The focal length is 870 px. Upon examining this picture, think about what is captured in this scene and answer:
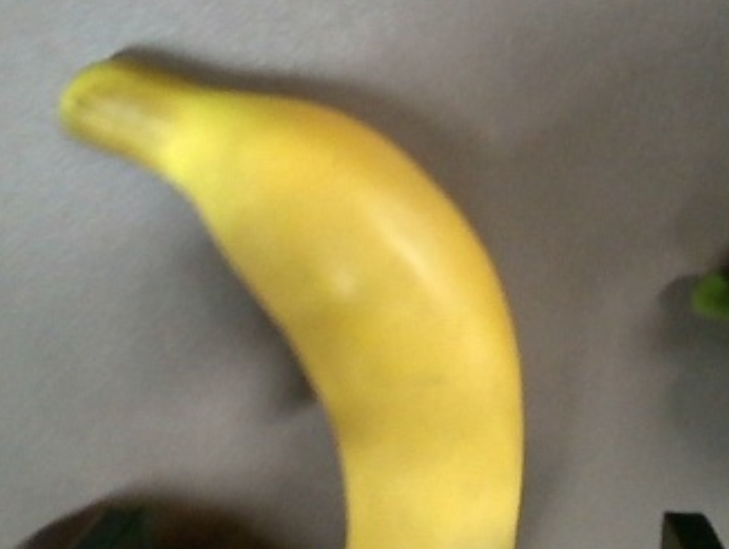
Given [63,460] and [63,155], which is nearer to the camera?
[63,155]

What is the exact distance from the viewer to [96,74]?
0.16 meters

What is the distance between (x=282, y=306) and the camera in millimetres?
156

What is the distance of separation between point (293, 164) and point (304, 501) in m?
0.09

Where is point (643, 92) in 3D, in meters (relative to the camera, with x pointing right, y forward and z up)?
(0.054, 0.160, 0.035)

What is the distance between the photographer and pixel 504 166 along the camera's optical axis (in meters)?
0.17

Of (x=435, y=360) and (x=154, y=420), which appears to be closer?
(x=435, y=360)

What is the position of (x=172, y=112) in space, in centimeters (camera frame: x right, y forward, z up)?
(-3.3, 15.5, 2.9)

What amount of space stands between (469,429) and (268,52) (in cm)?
8.0

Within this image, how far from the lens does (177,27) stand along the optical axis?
0.17 metres

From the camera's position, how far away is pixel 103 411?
20.1cm

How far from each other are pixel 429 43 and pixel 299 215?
4.3 centimetres

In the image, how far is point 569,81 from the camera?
0.16 metres

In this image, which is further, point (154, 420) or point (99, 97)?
point (154, 420)

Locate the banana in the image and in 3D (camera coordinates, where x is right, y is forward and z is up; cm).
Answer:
[384,331], at (0.4, 15.0, -1.0)

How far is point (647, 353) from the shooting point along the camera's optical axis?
0.18m

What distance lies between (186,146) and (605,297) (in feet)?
0.29

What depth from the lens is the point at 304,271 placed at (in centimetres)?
15.0
